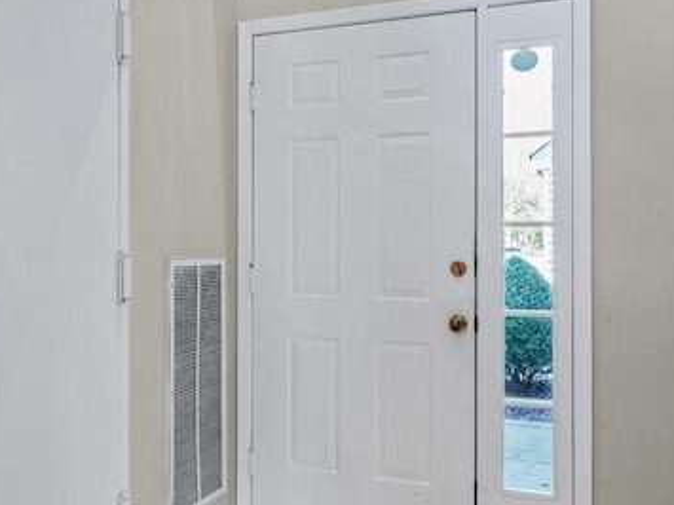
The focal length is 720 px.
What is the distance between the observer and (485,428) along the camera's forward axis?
272 cm

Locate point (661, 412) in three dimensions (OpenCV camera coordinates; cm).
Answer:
(112, 56, 252)

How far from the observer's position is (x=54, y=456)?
79.5 inches

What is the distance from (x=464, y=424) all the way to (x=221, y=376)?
100 centimetres

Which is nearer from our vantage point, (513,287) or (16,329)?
(16,329)

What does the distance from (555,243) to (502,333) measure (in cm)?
38

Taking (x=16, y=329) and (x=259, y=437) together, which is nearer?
(x=16, y=329)

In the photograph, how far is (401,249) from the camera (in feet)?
9.34

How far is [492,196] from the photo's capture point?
272 centimetres

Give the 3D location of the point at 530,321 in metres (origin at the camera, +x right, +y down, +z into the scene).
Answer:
(0.71, 0.26, 2.69)

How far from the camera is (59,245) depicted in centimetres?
204

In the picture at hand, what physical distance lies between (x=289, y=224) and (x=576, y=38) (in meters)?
1.30

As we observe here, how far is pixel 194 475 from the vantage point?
108 inches

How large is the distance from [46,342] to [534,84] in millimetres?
1916

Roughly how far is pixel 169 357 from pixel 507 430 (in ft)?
4.21

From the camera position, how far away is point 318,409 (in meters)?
2.97

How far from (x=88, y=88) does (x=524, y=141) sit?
155cm

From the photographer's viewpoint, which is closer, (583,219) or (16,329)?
(16,329)

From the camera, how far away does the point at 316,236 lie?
2975 mm

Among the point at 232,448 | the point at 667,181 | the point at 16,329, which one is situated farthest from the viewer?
the point at 232,448

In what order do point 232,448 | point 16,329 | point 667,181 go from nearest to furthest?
point 16,329 → point 667,181 → point 232,448

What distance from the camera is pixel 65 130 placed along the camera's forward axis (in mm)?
2058

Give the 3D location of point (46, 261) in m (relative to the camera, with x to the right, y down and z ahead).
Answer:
(-0.82, 0.02, 1.98)
